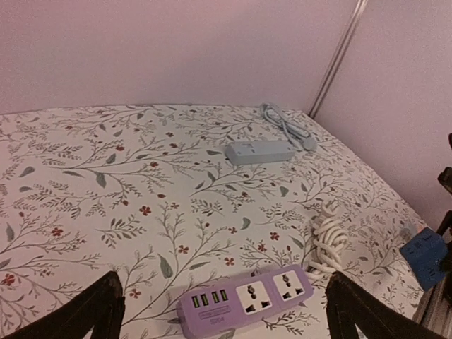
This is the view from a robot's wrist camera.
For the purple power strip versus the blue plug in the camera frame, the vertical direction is down.
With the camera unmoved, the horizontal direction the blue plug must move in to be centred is left.
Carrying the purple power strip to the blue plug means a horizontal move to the right in the frame.
